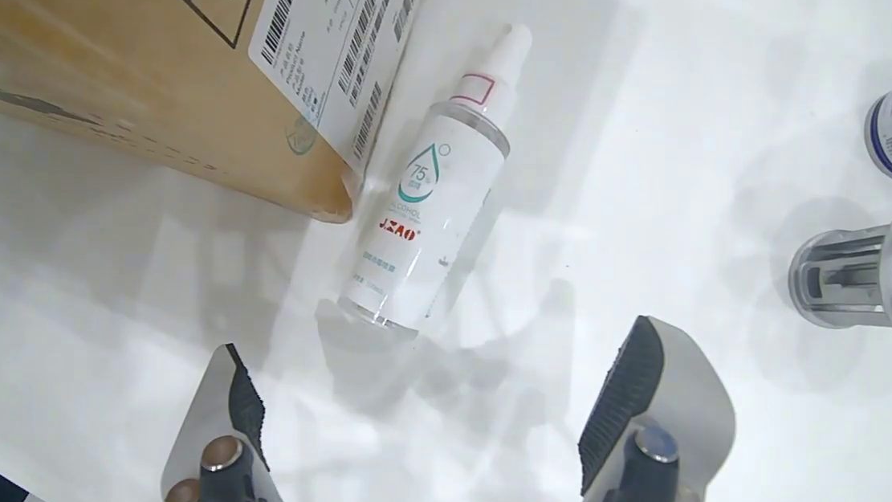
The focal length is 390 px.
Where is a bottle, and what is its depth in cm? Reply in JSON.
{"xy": [421, 202], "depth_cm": 16.0}
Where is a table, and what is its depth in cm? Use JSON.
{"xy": [667, 2], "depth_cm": 18.3}
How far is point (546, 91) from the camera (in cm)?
19.1
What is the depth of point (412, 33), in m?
0.196
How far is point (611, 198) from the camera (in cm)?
19.0
